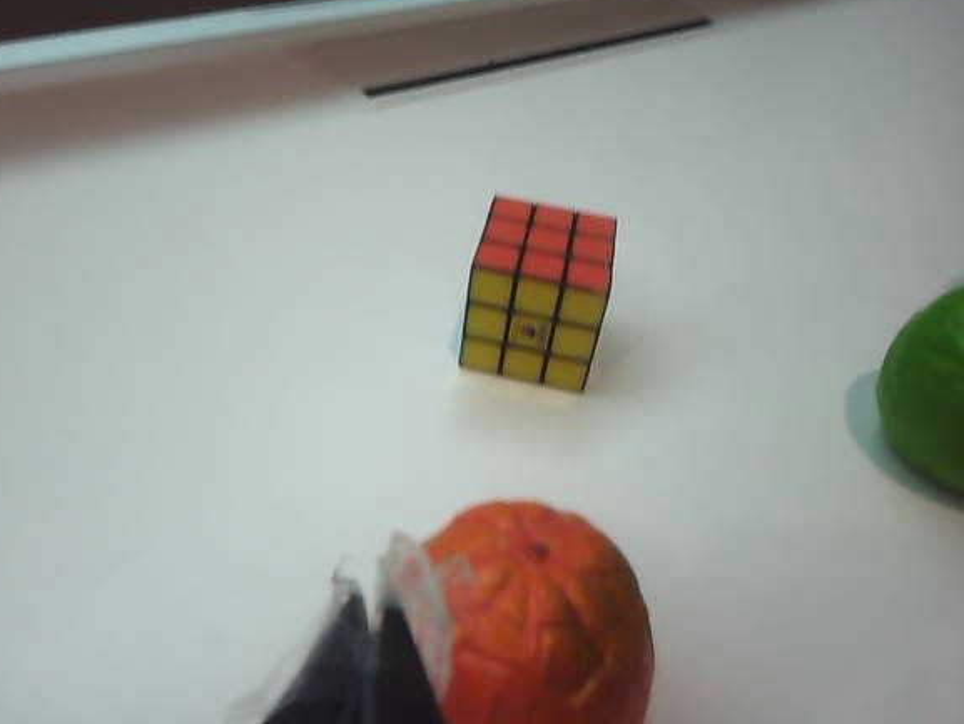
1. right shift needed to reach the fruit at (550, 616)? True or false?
true
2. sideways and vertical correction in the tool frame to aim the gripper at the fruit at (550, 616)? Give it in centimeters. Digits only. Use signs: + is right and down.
(3.4, 7.0)
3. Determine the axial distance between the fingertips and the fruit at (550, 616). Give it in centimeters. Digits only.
6.1
